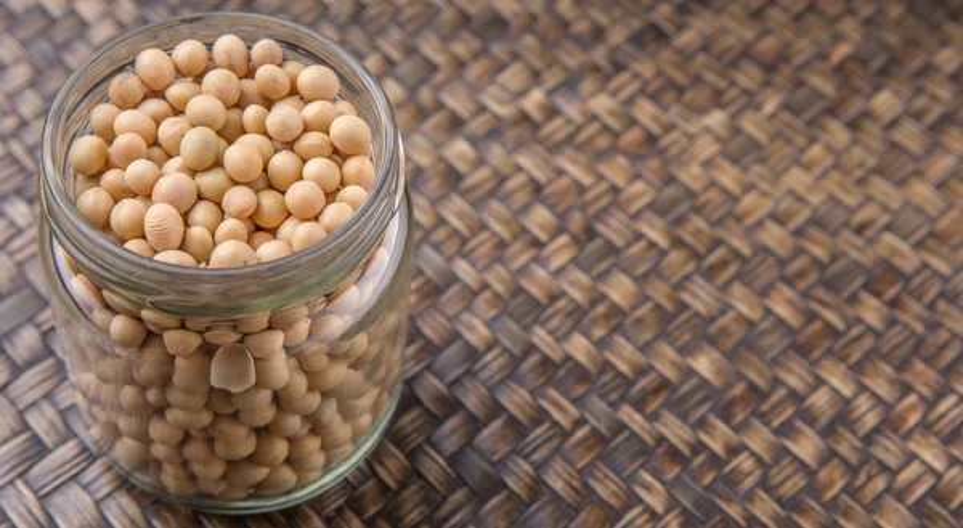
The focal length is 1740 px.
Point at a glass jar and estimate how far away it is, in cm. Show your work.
Pixel: (231, 316)
Edges: (188, 18), (260, 509)
Span in pixels = sqrt((260 - 188)^2 + (509 - 18)^2) = 496 px
Physical span ≈ 9.8 cm
Depth = focal length * physical span / span in pixels = 1740 * 9.8 / 496 = 34.4 cm
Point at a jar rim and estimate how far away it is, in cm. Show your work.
Pixel: (223, 275)
Edges: (40, 194), (400, 159)
Span in pixels = sqrt((400 - 40)^2 + (194 - 159)^2) = 362 px
Physical span ≈ 6.6 cm
Depth = focal length * physical span / span in pixels = 1740 * 6.6 / 362 = 31.7 cm
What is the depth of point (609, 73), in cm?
44.4
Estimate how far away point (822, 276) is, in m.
0.419
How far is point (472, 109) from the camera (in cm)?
43.5
